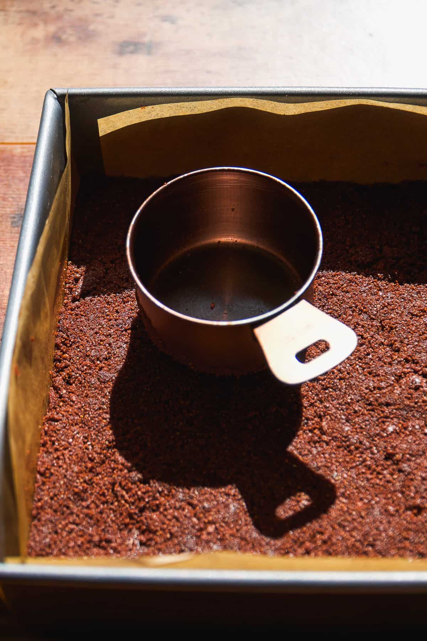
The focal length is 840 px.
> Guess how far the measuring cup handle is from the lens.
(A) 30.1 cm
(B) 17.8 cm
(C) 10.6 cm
A
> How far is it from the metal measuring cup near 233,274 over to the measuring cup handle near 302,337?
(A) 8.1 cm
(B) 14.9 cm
A
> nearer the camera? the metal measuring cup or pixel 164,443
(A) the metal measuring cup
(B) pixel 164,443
B
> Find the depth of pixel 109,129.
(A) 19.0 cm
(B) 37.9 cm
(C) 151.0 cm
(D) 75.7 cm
B
